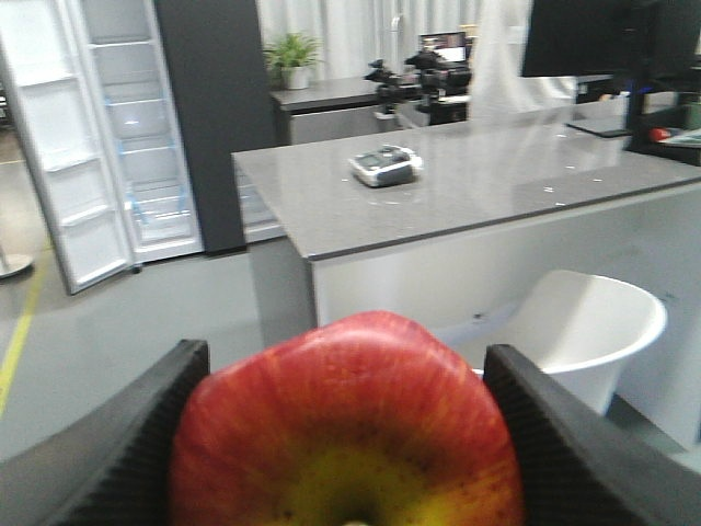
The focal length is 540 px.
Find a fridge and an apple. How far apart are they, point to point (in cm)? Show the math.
Fridge: pixel (83, 70), depth ~ 254.2 cm
Apple: pixel (356, 422), depth ~ 9.4 cm
Offset across the image ~ 149.0 cm
Depth offset = 254.2 - 9.4 = 244.8 cm
Distance = sqrt(offset across the image**2 + depth offset**2) = sqrt(149.0**2 + 244.8**2) = 286.6 cm
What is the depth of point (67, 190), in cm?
258.9
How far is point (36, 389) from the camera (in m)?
2.128
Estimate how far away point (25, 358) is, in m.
2.326
